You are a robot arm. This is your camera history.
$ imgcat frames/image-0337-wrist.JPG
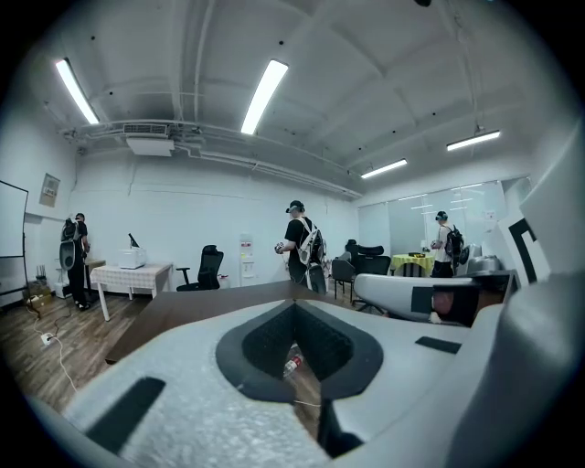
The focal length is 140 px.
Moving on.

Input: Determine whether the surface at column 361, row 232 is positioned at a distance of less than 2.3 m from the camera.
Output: No
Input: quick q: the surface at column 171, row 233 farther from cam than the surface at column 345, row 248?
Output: No
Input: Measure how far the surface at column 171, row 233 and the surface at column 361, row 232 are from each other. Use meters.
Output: 5.37 m
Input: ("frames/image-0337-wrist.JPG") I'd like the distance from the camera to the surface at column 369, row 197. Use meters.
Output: 4.30 m
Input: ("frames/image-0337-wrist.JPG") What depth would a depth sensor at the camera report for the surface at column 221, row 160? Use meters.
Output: 2.38 m
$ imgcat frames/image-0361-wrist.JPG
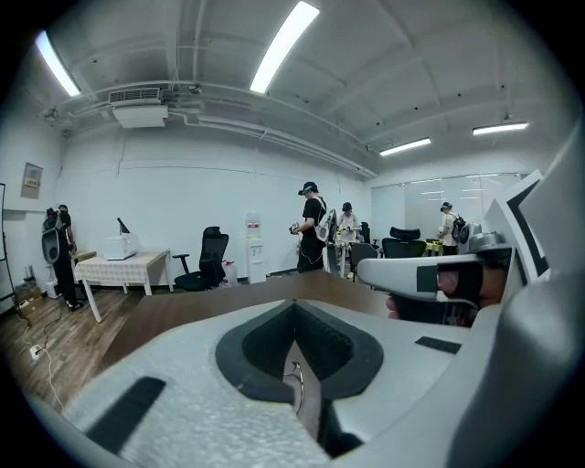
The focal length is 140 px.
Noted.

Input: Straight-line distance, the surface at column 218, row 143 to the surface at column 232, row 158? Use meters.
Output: 0.42 m
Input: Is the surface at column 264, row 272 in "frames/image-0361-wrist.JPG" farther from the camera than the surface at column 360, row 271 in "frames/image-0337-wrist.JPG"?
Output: Yes
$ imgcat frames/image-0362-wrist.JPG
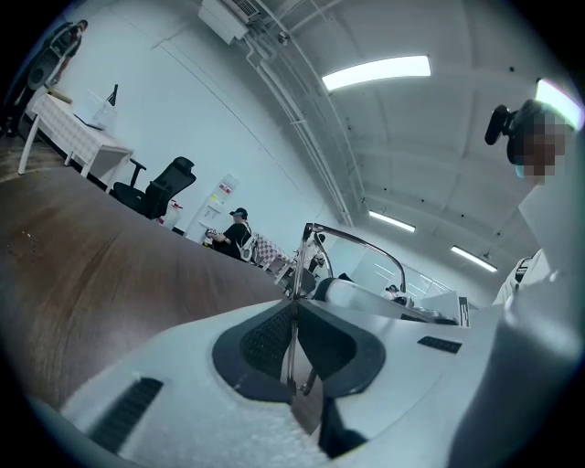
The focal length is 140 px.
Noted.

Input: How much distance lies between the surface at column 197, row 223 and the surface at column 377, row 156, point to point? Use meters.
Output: 3.93 m
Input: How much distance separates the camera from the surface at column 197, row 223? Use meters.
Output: 1.90 m
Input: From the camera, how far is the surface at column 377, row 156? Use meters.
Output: 2.72 m
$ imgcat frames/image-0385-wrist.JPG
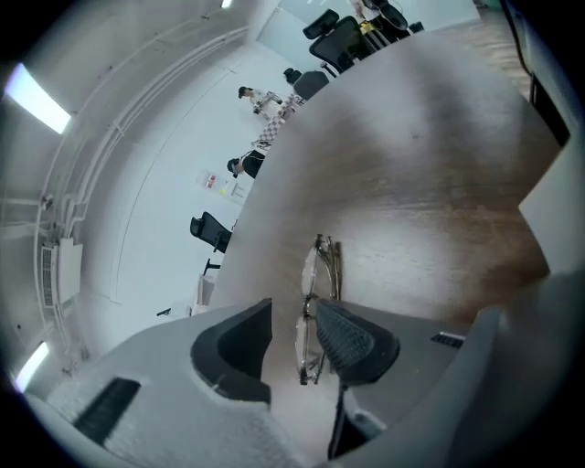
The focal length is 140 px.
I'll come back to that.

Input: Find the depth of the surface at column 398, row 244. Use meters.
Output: 0.10 m
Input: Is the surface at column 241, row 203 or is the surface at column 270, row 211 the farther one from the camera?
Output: The surface at column 241, row 203
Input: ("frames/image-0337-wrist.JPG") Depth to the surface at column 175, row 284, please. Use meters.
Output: 2.12 m
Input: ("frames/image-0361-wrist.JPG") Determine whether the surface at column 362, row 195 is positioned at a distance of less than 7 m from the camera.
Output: Yes
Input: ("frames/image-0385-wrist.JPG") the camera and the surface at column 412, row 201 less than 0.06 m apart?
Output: No
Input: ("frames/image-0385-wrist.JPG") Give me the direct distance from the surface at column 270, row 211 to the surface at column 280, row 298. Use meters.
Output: 0.21 m
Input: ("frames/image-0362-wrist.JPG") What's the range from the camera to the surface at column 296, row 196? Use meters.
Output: 3.20 m
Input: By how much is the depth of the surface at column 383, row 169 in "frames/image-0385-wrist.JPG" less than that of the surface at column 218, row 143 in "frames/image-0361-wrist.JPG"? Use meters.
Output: 2.05 m
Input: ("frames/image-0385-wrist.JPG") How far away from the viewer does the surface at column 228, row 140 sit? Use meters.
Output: 2.03 m
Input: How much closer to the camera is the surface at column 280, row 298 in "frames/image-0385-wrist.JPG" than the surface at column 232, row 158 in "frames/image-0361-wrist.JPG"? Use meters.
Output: 2.14 m
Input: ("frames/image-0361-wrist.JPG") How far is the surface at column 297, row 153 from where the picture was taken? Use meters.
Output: 3.05 m
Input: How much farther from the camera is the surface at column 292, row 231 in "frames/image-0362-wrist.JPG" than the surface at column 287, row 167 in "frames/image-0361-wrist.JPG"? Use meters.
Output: 0.61 m
